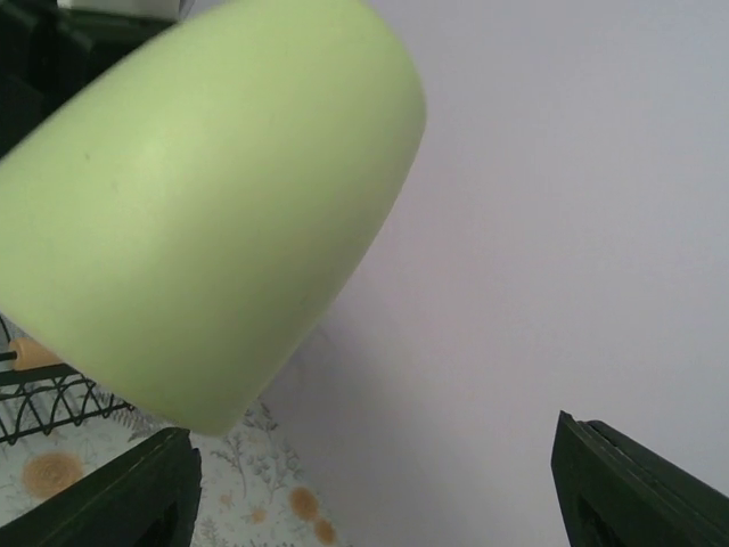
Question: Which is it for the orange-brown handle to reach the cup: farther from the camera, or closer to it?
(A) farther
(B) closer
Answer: B

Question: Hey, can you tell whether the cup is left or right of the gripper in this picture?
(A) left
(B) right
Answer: A

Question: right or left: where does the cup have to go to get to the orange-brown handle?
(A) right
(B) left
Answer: B

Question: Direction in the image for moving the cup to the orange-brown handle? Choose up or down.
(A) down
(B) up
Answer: A

